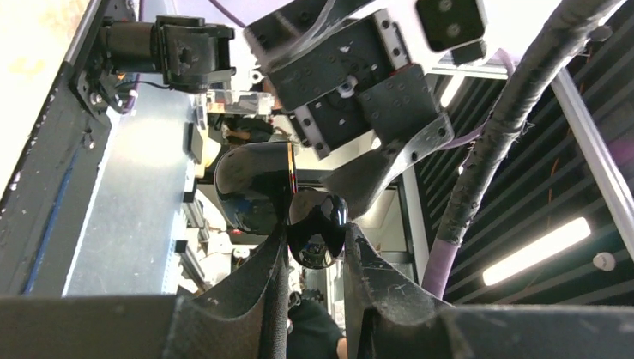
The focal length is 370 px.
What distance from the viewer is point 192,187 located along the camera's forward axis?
972mm

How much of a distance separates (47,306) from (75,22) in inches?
18.83

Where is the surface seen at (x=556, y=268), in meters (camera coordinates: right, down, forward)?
(1.656, 0.615, 2.532)

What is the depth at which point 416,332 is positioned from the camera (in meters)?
0.044

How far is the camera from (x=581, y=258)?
92.09 inches

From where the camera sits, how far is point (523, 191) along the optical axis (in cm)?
291.7

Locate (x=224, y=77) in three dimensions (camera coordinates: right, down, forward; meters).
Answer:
(-0.118, -0.129, 0.472)

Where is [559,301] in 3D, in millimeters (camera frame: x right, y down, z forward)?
(1696, 854, 2550)

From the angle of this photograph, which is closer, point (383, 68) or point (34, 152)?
point (383, 68)

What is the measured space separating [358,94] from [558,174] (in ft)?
9.062

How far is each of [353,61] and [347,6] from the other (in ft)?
0.168

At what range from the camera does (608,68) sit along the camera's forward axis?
2207mm

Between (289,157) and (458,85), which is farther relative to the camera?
(458,85)

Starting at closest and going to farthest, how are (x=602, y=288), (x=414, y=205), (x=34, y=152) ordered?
(x=34, y=152) → (x=602, y=288) → (x=414, y=205)

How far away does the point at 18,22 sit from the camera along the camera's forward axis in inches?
12.44

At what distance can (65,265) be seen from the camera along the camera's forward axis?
388 millimetres

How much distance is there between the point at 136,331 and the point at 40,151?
1.322 ft

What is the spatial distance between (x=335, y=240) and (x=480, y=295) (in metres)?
3.652

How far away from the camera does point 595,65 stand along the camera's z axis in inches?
90.25

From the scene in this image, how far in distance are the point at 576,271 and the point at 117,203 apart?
107.35 inches

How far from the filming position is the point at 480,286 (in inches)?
130.37

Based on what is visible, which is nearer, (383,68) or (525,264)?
(383,68)

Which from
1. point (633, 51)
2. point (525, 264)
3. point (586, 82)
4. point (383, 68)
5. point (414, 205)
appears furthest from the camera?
point (414, 205)
